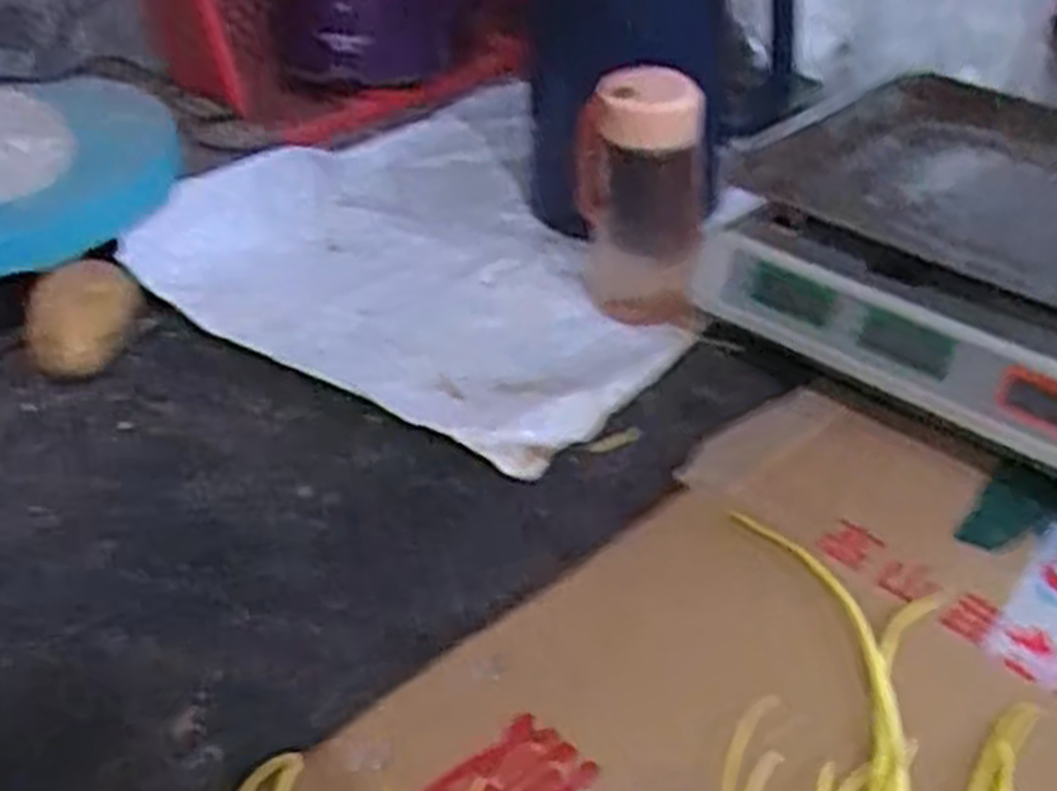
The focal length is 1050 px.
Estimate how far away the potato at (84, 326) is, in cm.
66.9
